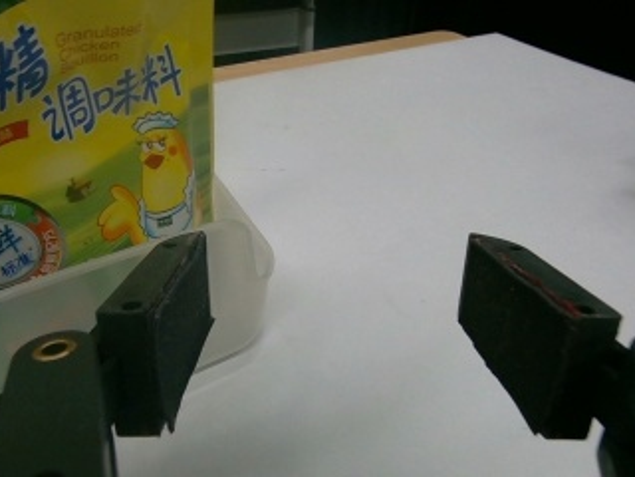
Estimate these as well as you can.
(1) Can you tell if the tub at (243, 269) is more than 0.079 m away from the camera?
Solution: yes
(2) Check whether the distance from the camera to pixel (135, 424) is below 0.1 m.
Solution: yes
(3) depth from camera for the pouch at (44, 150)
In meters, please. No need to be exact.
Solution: roughly 0.14 m
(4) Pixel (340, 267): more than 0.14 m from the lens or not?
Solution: yes
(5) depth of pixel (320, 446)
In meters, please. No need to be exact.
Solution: roughly 0.18 m
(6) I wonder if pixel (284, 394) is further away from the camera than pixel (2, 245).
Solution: yes
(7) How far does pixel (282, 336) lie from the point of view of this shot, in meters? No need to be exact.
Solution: roughly 0.22 m
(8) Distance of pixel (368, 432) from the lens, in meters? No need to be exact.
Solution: roughly 0.19 m
